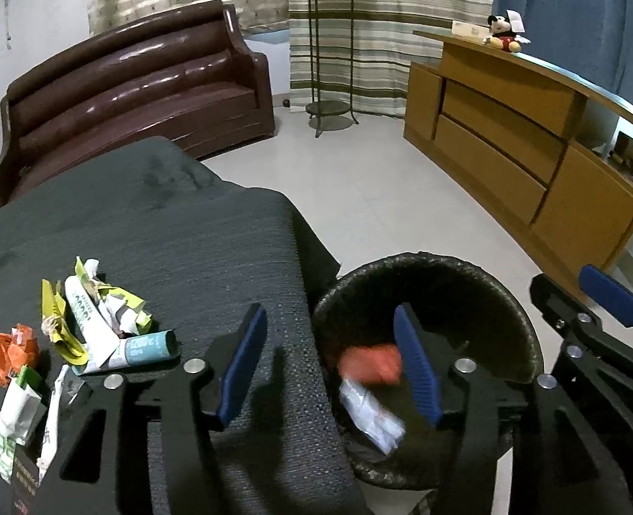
Along the optical axis, what's the offset from the bin at (424,264) to the spot at (357,160) in centimeters? Answer in JSON.
Answer: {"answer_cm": 111.2}
Verify: the spot at (526,39) has smaller depth from the camera than the worktop at (167,235). Answer in JSON.
Answer: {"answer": false}
Is the spot at (184,241) nearer the camera than the spot at (547,339) is? Answer in JSON.
Answer: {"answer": true}
From the camera's point of view, is the spot at (145,276) more than 10 cm away? Answer in JSON.
Answer: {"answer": true}
Kindly provide the distance between the bin at (424,264) and the worktop at (167,235). Give it in centimeters. Answer in JSON.
Answer: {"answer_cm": 25.6}
